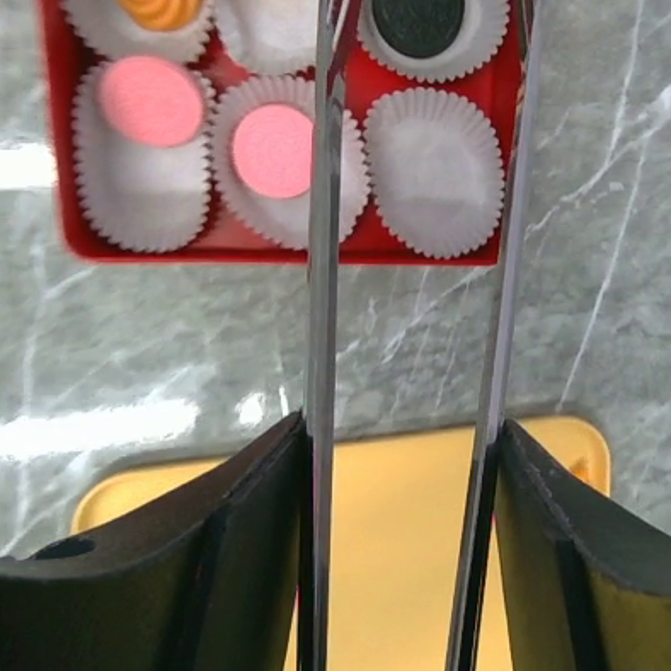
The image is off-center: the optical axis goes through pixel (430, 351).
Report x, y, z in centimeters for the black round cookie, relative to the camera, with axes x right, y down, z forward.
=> (-0.5, -16.5, 31.6)
